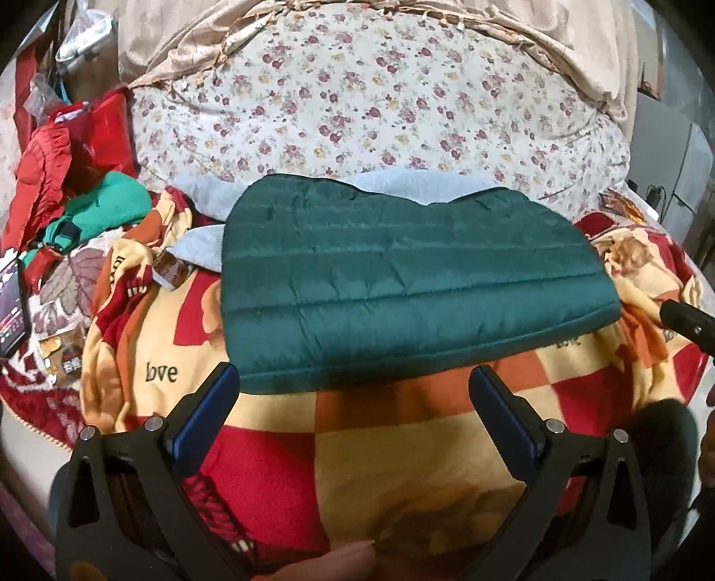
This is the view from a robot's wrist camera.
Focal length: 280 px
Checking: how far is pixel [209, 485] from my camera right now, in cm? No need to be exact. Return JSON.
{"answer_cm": 17}

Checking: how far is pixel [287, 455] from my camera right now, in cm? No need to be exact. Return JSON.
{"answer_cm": 19}

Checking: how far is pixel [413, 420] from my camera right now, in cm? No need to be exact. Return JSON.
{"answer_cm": 22}

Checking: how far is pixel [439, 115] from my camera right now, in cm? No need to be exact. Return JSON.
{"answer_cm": 50}

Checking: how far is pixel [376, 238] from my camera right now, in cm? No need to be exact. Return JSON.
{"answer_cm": 24}

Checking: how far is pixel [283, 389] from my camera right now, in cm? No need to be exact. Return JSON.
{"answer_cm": 20}

